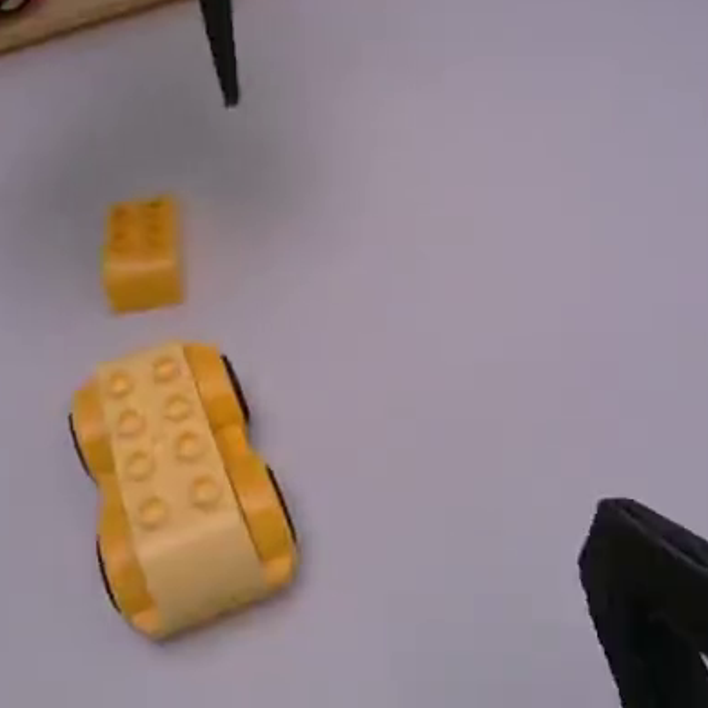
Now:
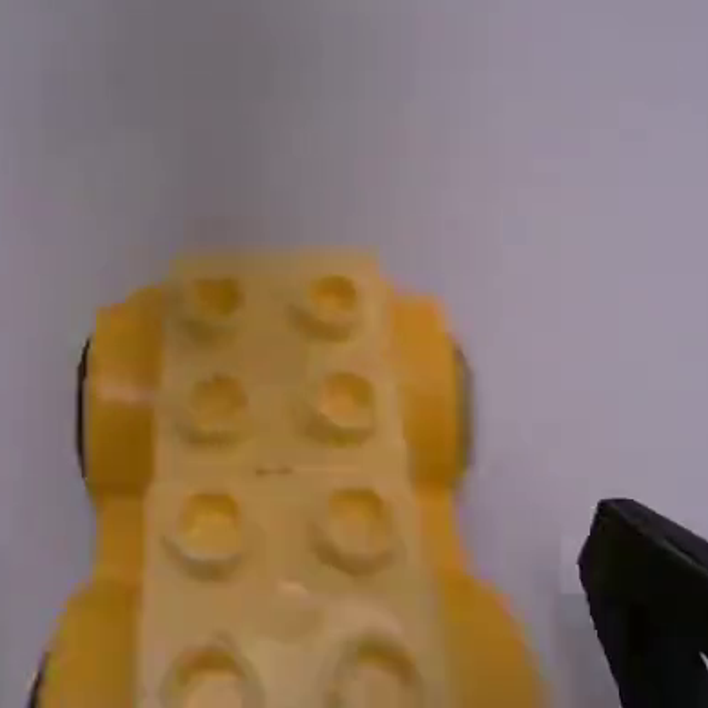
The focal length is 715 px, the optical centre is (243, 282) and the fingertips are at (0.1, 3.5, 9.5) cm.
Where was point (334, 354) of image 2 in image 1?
[170, 386]
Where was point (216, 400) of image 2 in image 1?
[129, 419]
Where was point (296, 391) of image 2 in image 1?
[159, 405]
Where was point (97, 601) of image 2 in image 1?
[109, 514]
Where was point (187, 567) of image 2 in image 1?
[134, 478]
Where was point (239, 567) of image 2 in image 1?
[152, 473]
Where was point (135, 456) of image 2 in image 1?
[105, 454]
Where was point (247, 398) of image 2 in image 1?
[140, 415]
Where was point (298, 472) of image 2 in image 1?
[166, 434]
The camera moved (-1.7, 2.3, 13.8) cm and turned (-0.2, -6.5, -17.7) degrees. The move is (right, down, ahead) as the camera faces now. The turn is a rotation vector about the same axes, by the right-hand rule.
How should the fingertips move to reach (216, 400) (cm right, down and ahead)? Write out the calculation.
Same point in image 1: (129, 419)
Lens distortion: too large to triangulate
Depth by eye ~ 9.6 cm
Right of the camera = (x - centre x) * depth / focal length = (216 - 243) * 9.6 / 715 = -0.4 cm
Down from the camera = (y - centre y) * depth / focal length = (400 - 282) * 9.6 / 715 = 1.6 cm
From the fingertips = (right, down, depth) - fingertips = (-0.4, 1.6, 9.6) - (0.1, 3.5, 9.5) = (-0.5, -1.9, 0.1) cm
Between the fingers? maybe
